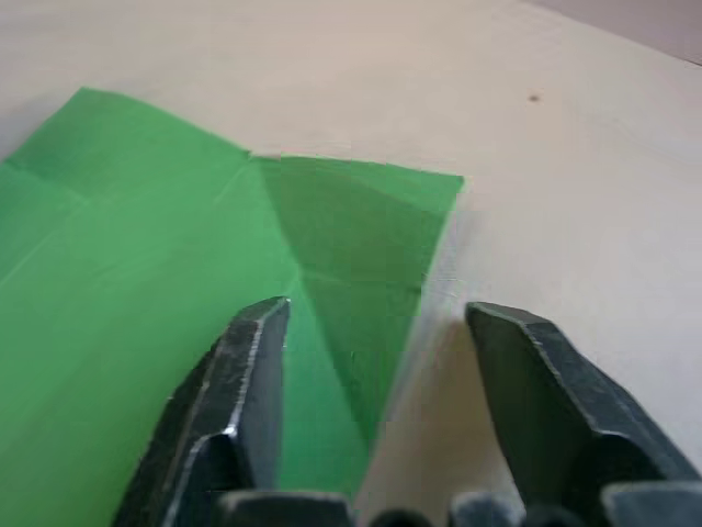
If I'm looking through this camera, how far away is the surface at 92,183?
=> ~5.5 inches
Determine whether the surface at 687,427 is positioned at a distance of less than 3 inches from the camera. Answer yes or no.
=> no
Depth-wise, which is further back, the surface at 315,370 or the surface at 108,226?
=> the surface at 108,226
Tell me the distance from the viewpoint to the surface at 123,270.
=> ~4.6 inches
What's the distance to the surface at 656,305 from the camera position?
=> ~4.3 inches
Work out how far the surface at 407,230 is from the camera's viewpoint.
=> ~4.5 inches
